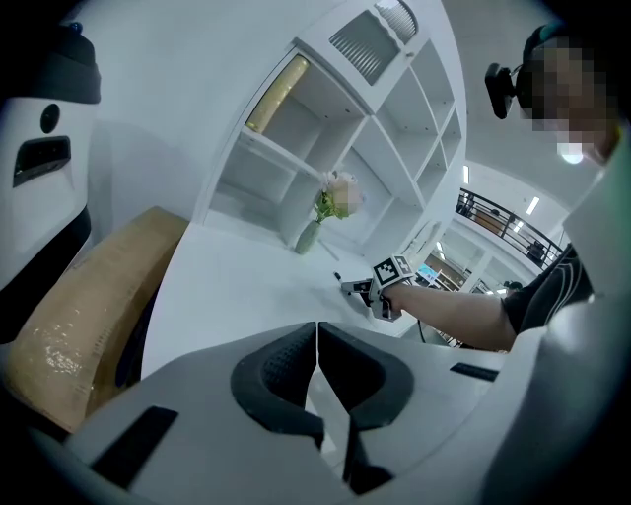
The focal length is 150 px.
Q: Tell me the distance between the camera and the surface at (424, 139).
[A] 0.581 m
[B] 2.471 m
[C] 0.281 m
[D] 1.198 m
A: [A]
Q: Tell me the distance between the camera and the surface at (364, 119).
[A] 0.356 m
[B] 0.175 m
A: [A]
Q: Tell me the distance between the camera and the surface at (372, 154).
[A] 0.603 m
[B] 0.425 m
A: [A]
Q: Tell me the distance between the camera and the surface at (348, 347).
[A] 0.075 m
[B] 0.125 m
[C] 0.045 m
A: [A]
